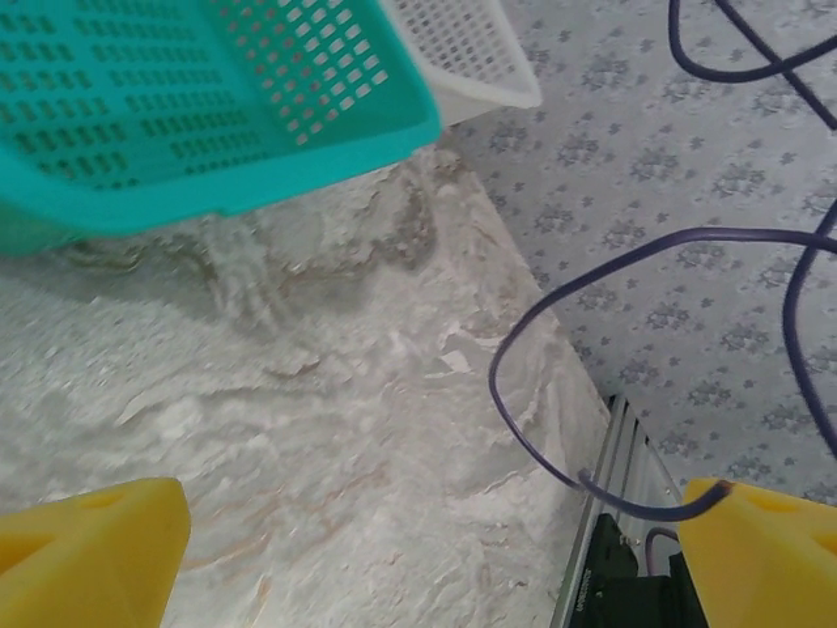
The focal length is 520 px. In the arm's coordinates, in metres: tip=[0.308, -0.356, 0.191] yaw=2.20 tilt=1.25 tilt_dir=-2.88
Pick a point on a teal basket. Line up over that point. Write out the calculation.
Teal basket: at (152, 111)
Going straight down, the gripper lands at: (91, 598)
Gap right in the picture: about -0.060 m (measured in the arm's xy plane; from this camera angle, the point appears right of the landing spot)
Gap up in the picture: about 0.233 m
Picture right, in the arm's axes = (cos(yaw), sin(yaw)) = (cos(2.20), sin(2.20)) = (-0.589, 0.808)
Picture up, in the arm's axes = (-sin(yaw), cos(yaw)) = (-0.808, -0.589)
Move = gap right * picture right + gap up * picture up = -0.060 * (-0.589, 0.808) + 0.233 * (-0.808, -0.589) = (-0.153, -0.186) m
Target = tip + move = (0.308, -0.356) + (-0.153, -0.186) = (0.155, -0.542) m
Distance to move = sqrt((-0.153)^2 + (-0.186)^2) = 0.241 m
Lined up to begin with (within 0.02 m)? 0.241 >= 0.02, so no
